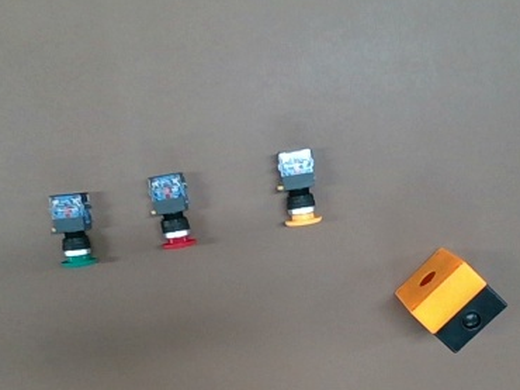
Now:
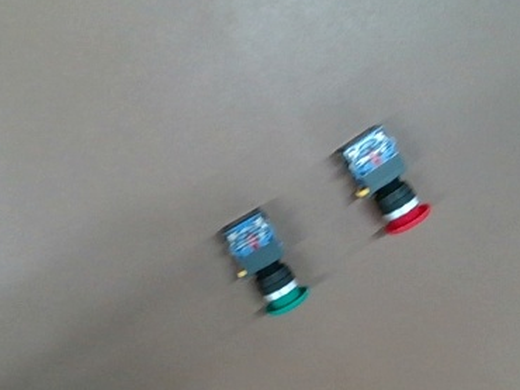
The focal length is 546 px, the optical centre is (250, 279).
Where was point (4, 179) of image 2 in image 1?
out of view
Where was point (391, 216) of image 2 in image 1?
[166, 235]
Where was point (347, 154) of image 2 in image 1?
[151, 182]
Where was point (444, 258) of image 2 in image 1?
[202, 283]
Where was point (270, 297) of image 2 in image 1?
[66, 253]
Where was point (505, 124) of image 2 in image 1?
[273, 211]
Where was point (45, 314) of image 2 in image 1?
out of view
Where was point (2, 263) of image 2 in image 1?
out of view
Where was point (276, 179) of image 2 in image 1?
[106, 178]
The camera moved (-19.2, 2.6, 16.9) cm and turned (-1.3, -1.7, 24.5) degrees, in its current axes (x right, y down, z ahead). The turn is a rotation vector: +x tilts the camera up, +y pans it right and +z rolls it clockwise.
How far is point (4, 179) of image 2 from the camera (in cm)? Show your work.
Same point in image 1: out of view, so can't triangulate
Depth ≈ 40.8 cm
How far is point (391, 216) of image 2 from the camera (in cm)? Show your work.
Same point in image 1: (166, 235)
Lens distortion: small
With the camera's turn undone = (166, 235) rotated by (1.3, 1.7, -24.5) degrees = (169, 258)
Shift in x = 169 - 391 = -222 px
Pixels from centre = 169 - 250 = -81 px
Depth = (focal length · move right - pixels from centre · move ahead) / shift = (546 · (-19.2) - (-81) · 16.9) / (-222) = (-10483.2 - (-1368.9)) / (-222) = -9114.3 / (-222) = 41.1 cm
